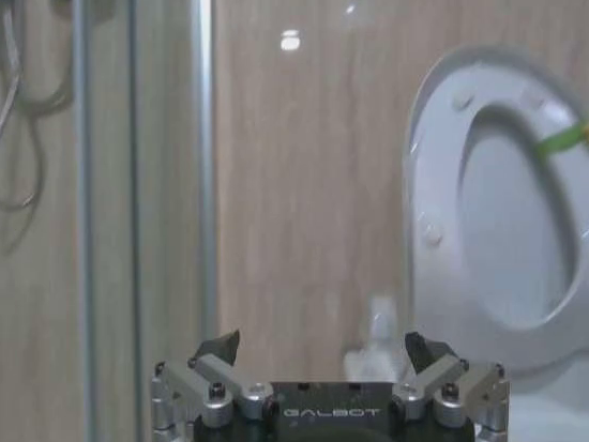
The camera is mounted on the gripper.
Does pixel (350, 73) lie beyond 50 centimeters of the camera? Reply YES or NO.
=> YES
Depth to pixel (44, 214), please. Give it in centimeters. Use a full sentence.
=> The camera sees pixel (44, 214) at a depth of 93.2 centimeters.
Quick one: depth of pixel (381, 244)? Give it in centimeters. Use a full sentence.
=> The camera sees pixel (381, 244) at a depth of 93.5 centimeters.
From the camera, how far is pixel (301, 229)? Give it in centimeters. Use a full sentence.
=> From the viewpoint of this photo, pixel (301, 229) is 93.5 centimeters away.
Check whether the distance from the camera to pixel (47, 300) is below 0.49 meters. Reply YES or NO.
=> NO
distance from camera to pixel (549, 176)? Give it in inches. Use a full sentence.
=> The estimated depth of pixel (549, 176) from the camera is 24.0 inches.
